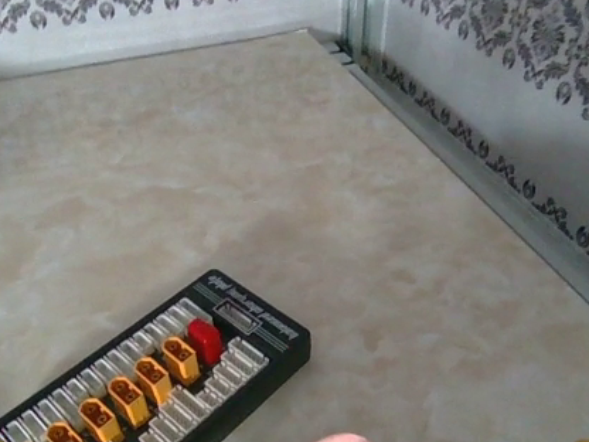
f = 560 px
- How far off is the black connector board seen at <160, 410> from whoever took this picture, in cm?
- about 22.4 cm
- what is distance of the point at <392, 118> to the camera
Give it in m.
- about 0.451 m
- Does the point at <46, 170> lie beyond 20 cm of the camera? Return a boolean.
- true
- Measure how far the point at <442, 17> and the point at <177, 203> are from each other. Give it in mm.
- about 302 mm
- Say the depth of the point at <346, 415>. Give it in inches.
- about 9.5 in
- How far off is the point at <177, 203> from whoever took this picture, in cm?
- about 36.3 cm
